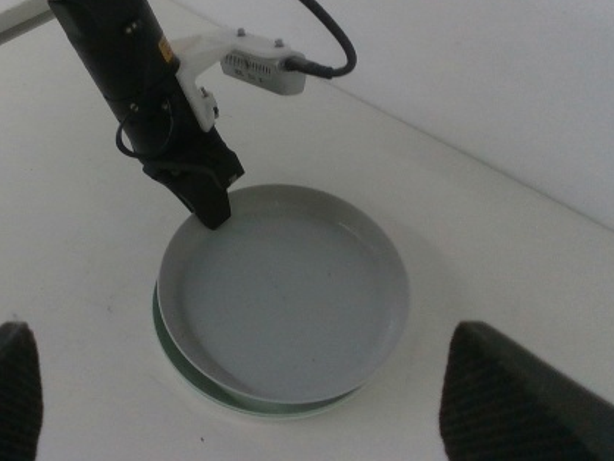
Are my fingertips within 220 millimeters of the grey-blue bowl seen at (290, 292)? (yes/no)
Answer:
no
